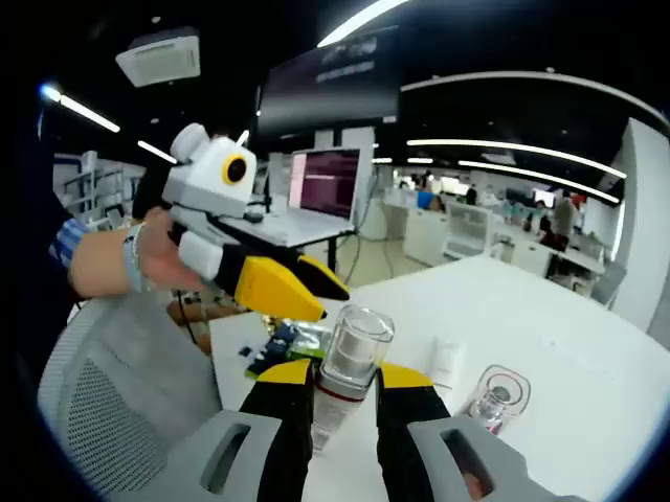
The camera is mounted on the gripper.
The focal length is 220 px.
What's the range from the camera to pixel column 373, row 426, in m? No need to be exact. Roughly 0.22 meters from the viewpoint.
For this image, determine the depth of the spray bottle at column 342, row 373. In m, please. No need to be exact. Estimated at 0.09 meters.
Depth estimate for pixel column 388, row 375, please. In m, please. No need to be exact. Depth: 0.09 meters.
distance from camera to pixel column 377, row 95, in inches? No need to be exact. I'd say 17 inches.
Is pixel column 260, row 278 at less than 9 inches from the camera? yep
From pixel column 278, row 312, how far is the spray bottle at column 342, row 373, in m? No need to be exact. Best guess: 0.04 meters.
